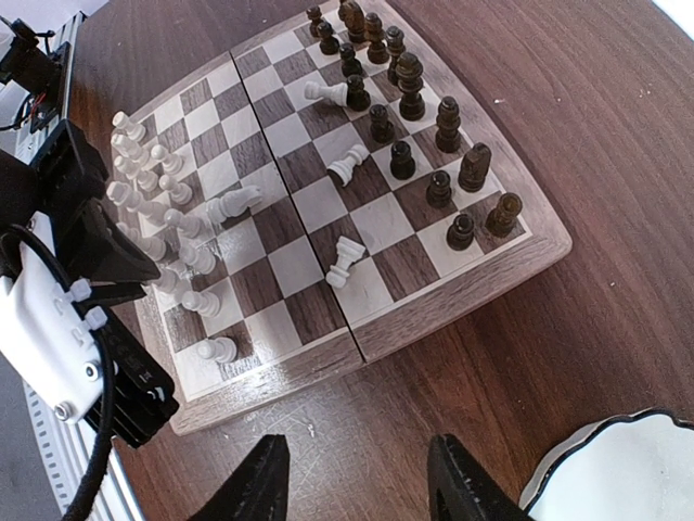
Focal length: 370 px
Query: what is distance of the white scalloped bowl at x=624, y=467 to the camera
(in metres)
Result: 0.153 metres
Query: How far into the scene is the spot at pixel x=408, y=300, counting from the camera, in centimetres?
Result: 20.5 centimetres
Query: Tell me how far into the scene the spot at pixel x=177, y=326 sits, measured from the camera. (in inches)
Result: 9.0 inches
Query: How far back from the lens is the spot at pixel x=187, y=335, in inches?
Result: 8.9 inches
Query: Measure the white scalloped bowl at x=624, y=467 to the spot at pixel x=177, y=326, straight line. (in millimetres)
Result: 302 millimetres
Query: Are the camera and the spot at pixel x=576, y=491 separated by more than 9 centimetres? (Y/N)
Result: Y
